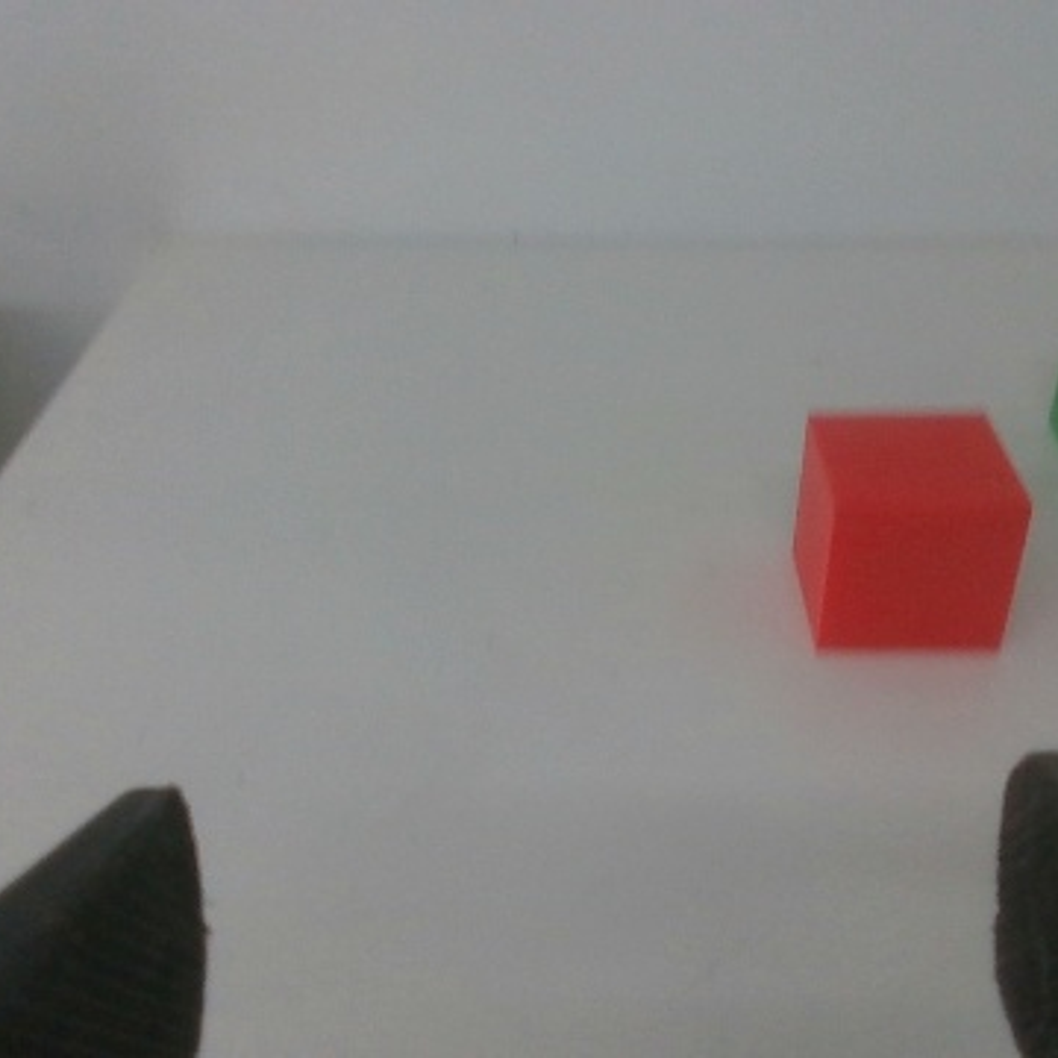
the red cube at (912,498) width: 62 millimeters.
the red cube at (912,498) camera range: 340 millimeters.
